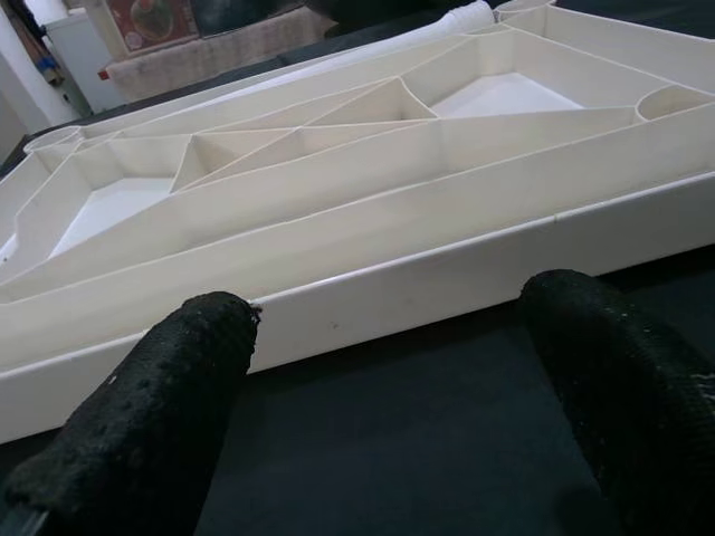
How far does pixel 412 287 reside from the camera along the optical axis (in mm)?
149

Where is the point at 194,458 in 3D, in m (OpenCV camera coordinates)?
(-0.027, 0.030, 0.072)

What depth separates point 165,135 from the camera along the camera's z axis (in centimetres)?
35.1

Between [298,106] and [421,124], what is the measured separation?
0.12 m

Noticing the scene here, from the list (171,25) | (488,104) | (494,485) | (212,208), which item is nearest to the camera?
(494,485)

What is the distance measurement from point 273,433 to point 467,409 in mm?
63

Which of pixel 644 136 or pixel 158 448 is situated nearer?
pixel 158 448

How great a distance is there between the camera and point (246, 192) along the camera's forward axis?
0.766 ft

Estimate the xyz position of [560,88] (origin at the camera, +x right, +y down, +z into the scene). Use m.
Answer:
(0.124, -0.115, 0.287)

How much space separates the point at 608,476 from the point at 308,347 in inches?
4.03

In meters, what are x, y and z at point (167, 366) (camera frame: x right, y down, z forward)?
(-0.029, 0.014, 0.068)

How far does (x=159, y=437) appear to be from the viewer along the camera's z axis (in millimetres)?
62

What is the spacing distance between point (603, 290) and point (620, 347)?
0.01 m

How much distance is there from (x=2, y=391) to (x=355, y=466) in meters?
0.12

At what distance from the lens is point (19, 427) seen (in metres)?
0.16

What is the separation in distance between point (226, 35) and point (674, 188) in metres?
1.03

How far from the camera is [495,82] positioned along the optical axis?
33.3 cm

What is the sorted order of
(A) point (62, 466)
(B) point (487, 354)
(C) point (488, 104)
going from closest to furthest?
(A) point (62, 466) < (B) point (487, 354) < (C) point (488, 104)

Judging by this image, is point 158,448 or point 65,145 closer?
point 158,448

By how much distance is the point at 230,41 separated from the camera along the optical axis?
97.1 centimetres

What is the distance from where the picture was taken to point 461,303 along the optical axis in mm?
157

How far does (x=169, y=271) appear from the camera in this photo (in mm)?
159

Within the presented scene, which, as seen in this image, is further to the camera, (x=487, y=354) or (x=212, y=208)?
(x=212, y=208)
